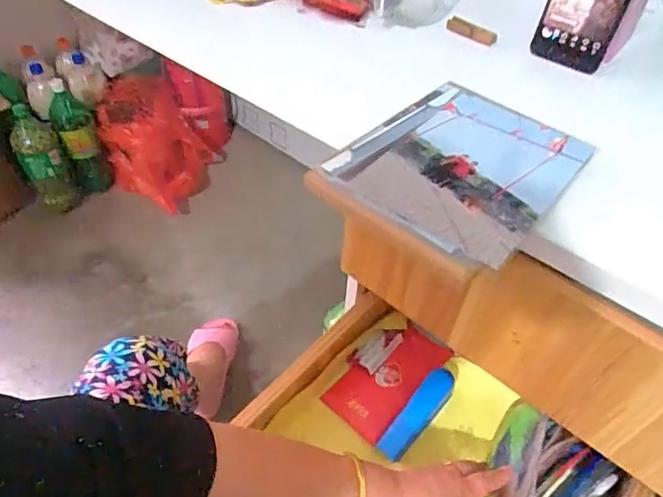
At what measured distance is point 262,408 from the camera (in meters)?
0.53

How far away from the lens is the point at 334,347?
58.5 cm

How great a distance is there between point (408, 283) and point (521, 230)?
6.59 inches

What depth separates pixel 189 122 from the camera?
1.47 meters

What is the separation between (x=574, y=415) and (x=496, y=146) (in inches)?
9.87

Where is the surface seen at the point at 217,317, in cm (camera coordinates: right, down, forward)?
(-27.4, 16.7, 122.2)

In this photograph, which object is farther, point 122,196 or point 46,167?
point 122,196

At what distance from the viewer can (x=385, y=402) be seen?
608 mm

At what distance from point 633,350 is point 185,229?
4.228 ft

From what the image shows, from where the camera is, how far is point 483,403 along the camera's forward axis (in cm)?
62.5

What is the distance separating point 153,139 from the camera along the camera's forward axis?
1.37m

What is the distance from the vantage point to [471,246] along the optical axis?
35.2cm

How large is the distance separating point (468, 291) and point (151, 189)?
46.70 inches

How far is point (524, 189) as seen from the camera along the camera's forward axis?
15.54 inches

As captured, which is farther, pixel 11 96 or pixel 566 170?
pixel 11 96

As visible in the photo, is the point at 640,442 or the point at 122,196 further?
the point at 122,196

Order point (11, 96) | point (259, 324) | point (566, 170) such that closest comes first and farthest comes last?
1. point (566, 170)
2. point (259, 324)
3. point (11, 96)

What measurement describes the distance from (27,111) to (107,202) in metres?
0.31

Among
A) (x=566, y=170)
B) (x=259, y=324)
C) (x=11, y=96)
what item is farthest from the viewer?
(x=11, y=96)

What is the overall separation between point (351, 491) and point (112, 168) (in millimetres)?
1248

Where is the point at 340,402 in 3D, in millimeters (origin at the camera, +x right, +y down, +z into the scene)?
(10, 181, 597)

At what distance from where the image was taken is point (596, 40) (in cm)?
53.6

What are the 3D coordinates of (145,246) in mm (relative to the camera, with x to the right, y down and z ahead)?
(-524, -5, 1431)
